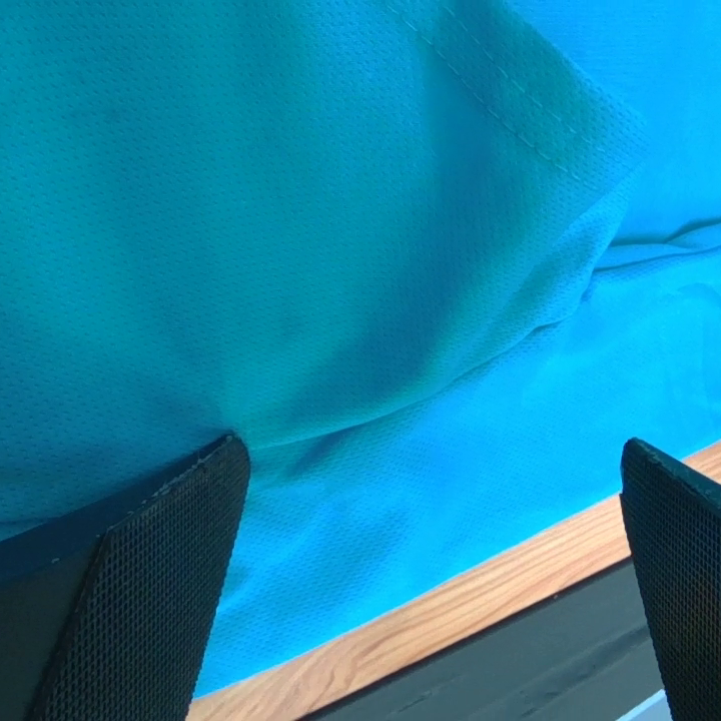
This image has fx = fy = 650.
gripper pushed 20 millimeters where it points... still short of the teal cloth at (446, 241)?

Yes

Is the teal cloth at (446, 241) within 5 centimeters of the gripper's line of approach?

Yes

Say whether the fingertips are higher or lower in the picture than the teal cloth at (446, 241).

Lower

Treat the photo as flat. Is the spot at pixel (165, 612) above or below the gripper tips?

Below

